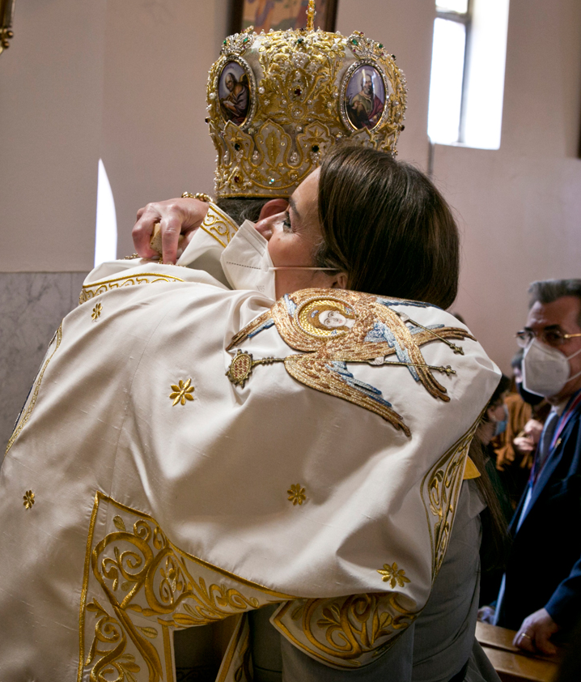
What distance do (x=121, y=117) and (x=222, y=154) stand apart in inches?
66.2

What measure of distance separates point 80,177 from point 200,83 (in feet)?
5.14

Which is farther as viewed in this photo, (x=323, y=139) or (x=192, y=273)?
(x=323, y=139)

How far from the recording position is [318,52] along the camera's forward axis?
2066 mm

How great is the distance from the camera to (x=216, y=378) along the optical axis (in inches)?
46.4

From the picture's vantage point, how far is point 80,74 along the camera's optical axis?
256cm

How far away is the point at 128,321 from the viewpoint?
4.33 ft

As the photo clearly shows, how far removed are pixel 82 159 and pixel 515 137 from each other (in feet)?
14.1

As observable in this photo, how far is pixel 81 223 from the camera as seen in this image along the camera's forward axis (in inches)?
104

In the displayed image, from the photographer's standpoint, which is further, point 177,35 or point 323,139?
point 177,35

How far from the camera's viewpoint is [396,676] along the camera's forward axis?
114 centimetres

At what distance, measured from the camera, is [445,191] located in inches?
222

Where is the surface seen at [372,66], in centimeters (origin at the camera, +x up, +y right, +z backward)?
(73, 22, -212)

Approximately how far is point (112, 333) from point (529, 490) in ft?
7.92

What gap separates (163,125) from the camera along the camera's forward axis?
3857 millimetres

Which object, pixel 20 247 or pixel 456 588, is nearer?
pixel 456 588

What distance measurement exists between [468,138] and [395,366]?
5.41m

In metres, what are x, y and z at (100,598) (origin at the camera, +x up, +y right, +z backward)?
(-0.39, -0.29, -1.23)

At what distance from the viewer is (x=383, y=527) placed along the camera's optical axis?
1029mm

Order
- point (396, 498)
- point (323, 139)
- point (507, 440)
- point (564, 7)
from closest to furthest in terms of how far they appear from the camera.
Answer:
point (396, 498)
point (323, 139)
point (507, 440)
point (564, 7)

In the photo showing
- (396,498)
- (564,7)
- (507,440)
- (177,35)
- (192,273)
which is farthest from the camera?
(564,7)

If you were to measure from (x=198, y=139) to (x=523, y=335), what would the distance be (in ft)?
6.03

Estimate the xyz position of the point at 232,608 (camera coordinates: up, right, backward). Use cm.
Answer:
(-37, -8, -111)
